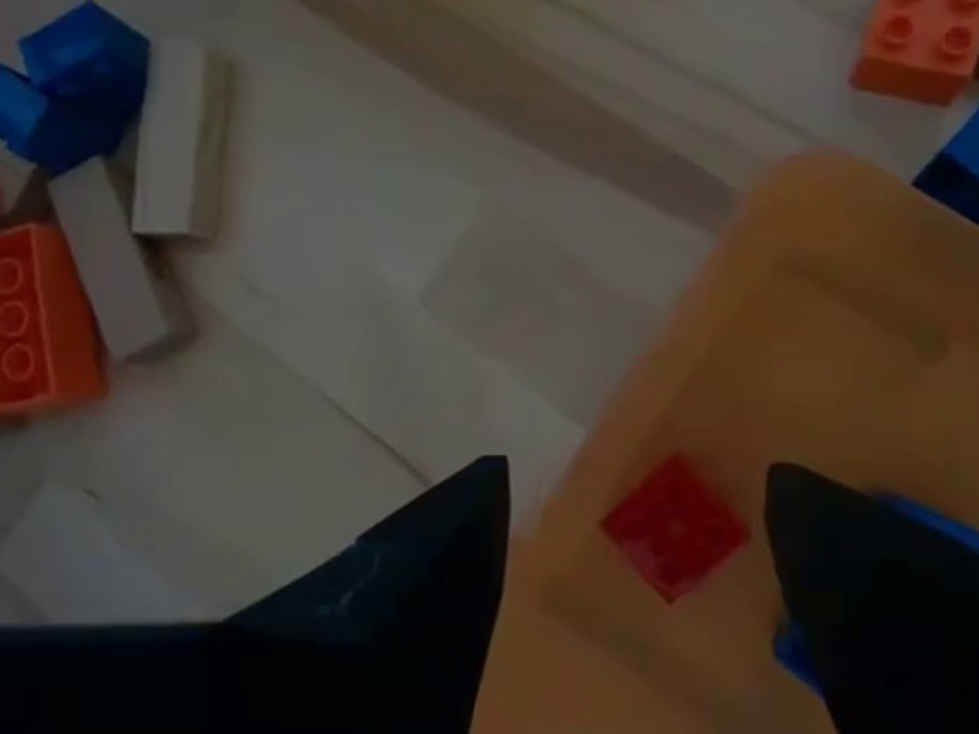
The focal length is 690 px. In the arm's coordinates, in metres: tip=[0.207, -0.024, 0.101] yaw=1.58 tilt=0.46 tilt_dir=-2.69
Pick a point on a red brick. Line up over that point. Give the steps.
Red brick: at (678, 525)
Where the gripper would land: (688, 443)
Gap right in the picture ≈ -0.002 m
Gap up in the picture ≈ -0.024 m
Picture right, in the arm's axes = (cos(yaw), sin(yaw)) = (cos(1.58), sin(1.58)) = (-0.009, 1.000)
Picture up, in the arm's axes = (-sin(yaw), cos(yaw)) = (-1.000, -0.009)
Move = gap right · picture right + gap up · picture up = -0.002 · (-0.009, 1.000) + (-0.024) · (-1.000, -0.009) = (0.024, -0.002) m
New position = tip + move = (0.207, -0.024) + (0.024, -0.002) = (0.231, -0.026) m
Distance to move = √(0.024² + (-0.002)²) = 0.024 m
Already lined up (within 0.02 m)? 0.024 ≥ 0.02, so no
